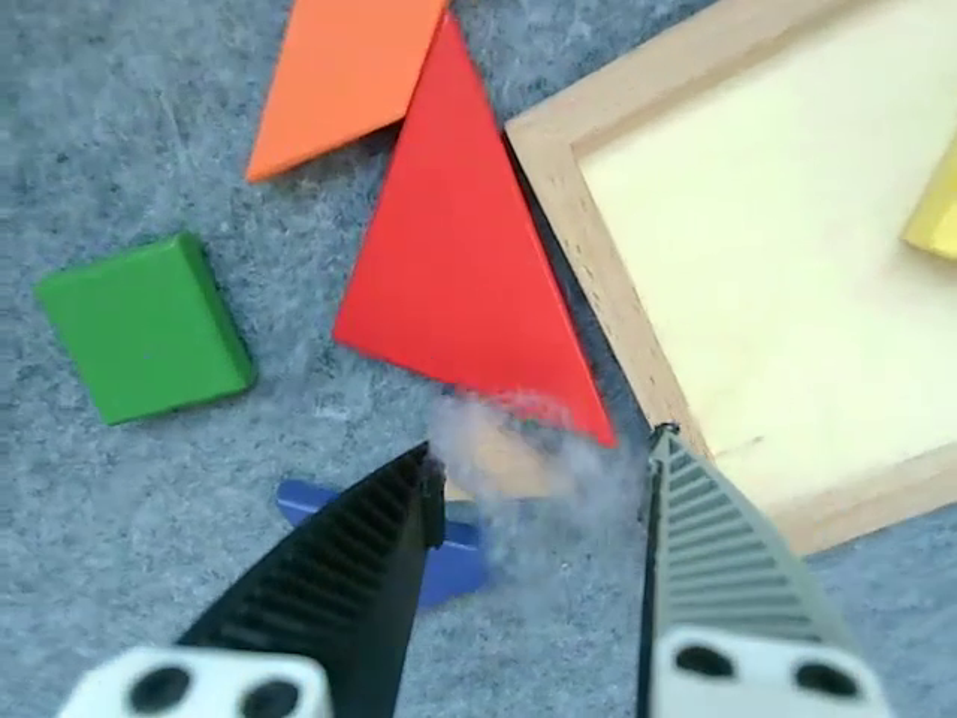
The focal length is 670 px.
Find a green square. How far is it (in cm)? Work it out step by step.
Location: (142, 322)
Edges: (120, 251), (169, 411)
Size in pixels = sqrt((169 - 120)^2 + (411 - 251)^2) = 167 px
Actual size ≈ 3.6 cm
Depth = focal length * actual size / size in pixels = 670 * 3.6 / 167 = 14.4 cm
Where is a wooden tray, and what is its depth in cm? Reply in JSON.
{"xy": [591, 255], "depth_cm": 13.5}
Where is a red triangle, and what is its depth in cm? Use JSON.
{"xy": [464, 255], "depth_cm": 13.6}
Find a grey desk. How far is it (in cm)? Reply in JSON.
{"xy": [120, 539], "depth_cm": 17.6}
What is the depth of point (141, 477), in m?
0.169
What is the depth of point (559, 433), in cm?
15.0
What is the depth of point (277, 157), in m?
0.130
